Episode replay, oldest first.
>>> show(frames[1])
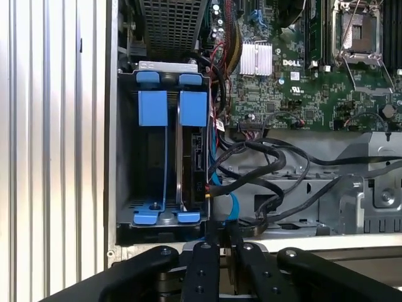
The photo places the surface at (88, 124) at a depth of 0.318 m.
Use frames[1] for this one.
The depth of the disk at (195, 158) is 0.195 m.
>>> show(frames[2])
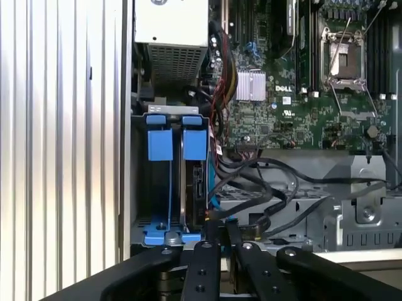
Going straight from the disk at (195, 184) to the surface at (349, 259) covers 0.157 m.
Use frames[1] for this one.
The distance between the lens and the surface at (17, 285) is 0.300 m.
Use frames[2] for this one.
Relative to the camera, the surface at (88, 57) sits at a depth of 0.348 m.
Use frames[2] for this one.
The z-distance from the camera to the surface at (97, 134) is 0.348 m.
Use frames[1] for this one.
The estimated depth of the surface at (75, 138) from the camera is 0.315 m.
